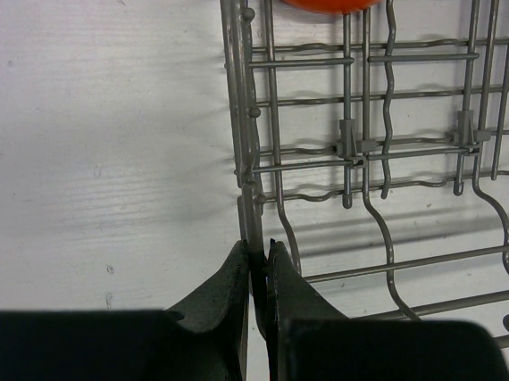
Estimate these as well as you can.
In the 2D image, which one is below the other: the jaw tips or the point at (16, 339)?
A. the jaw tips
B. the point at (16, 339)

B.

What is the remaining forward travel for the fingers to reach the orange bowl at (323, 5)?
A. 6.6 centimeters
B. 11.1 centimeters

B.

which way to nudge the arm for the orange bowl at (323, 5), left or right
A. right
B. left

A.

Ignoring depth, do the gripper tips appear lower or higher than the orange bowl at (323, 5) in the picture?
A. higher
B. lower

B.

